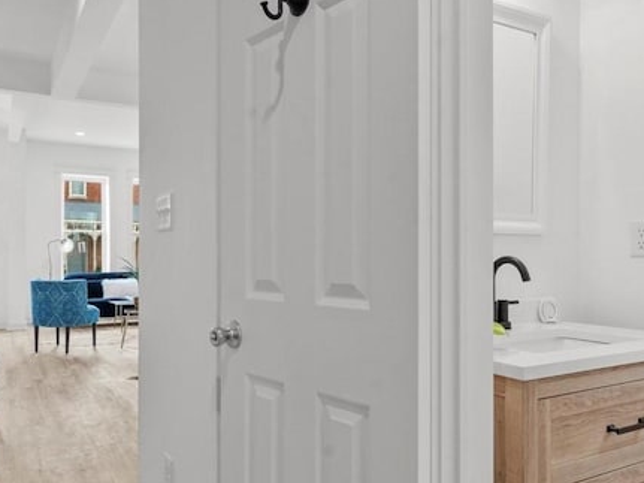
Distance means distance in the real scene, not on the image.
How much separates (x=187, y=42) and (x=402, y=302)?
1159 millimetres

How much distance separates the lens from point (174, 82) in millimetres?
1800

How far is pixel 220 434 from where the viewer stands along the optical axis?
144cm

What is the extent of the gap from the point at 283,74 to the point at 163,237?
868 millimetres

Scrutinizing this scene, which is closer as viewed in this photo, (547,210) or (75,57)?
(547,210)

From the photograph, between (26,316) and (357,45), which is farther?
(26,316)

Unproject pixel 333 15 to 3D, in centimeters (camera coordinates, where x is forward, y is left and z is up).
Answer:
(108, -2, 41)

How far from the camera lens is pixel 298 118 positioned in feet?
3.82

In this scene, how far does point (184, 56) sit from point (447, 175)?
3.68 feet

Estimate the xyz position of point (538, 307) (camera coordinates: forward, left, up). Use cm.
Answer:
(203, -74, -23)

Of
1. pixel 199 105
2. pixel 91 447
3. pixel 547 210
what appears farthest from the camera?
pixel 91 447

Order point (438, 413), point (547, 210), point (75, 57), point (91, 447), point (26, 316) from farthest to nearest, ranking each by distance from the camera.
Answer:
point (26, 316)
point (75, 57)
point (91, 447)
point (547, 210)
point (438, 413)

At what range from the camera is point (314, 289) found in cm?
110

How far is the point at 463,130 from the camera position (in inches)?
34.4

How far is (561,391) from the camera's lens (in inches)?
50.4

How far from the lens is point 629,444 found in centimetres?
142

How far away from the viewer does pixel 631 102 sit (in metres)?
2.05

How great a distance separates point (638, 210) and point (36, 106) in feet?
21.9

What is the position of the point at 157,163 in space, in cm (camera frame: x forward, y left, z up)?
(194, 55, 26)

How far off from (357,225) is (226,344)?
0.57m

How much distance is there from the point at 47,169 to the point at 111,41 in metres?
4.26

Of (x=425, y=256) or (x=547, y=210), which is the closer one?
(x=425, y=256)

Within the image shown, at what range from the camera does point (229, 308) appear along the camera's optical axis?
140 centimetres
